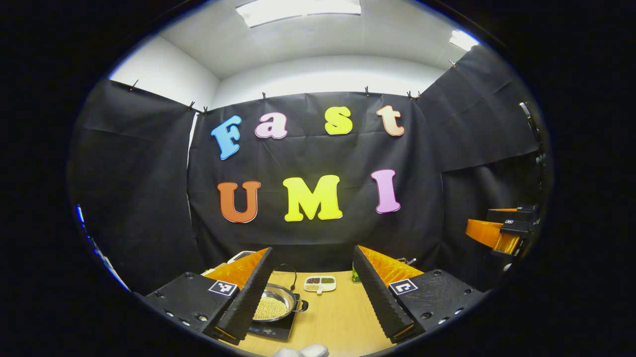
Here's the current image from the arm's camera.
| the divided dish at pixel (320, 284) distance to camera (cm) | 61.9 |
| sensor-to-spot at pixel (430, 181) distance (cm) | 85.7 |
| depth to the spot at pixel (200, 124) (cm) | 99.7 |
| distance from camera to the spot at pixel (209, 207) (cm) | 88.4 |
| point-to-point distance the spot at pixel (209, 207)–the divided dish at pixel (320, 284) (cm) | 86.5 |
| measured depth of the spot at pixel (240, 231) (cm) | 87.7 |
